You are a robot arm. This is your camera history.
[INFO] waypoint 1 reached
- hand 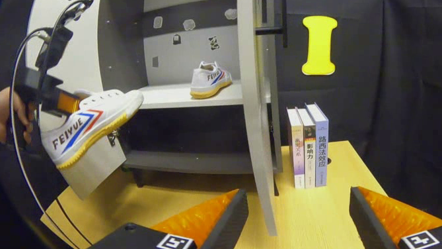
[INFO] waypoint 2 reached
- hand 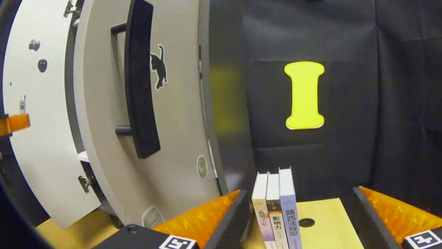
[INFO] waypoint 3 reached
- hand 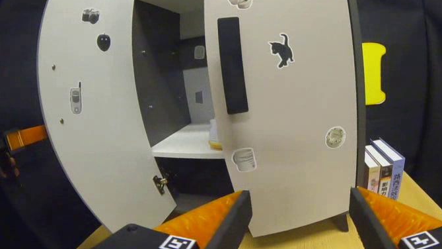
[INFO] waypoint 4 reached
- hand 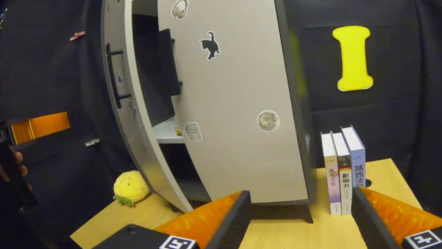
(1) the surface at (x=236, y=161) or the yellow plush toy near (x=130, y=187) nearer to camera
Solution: It looks like the surface at (x=236, y=161) is nearer.
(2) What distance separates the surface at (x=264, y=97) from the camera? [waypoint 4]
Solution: About 39.3 centimeters.
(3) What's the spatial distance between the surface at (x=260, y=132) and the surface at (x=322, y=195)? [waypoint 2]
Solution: Somewhere around 49.2 centimeters.
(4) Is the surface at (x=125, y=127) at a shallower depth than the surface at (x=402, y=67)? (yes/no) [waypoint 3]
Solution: Yes.
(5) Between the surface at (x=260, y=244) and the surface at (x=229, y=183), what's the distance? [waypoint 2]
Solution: Approximately 31.3 centimeters.
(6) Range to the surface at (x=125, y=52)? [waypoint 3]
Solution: 44.5 centimeters, roughly.
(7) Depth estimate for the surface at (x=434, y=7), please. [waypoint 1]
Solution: Its depth is about 36.1 centimeters.
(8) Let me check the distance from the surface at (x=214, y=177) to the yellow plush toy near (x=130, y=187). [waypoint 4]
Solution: My estimate is 52.6 centimeters.
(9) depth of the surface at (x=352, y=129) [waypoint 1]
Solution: Around 99.7 centimeters.
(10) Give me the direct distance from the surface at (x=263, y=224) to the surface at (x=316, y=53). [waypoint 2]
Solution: It's about 74.1 centimeters.
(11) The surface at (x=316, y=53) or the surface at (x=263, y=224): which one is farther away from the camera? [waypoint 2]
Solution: I'd go with the surface at (x=316, y=53).
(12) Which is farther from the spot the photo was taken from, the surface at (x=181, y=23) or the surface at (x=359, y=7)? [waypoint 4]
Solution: The surface at (x=359, y=7) is further.
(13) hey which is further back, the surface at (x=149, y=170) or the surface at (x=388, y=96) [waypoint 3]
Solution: The surface at (x=388, y=96) is farther.
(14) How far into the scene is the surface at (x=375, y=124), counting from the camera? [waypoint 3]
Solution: About 78.2 centimeters.
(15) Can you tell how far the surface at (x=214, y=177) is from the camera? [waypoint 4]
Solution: That's 51.9 centimeters.
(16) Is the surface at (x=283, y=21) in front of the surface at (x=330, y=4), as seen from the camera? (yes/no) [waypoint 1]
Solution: Yes.
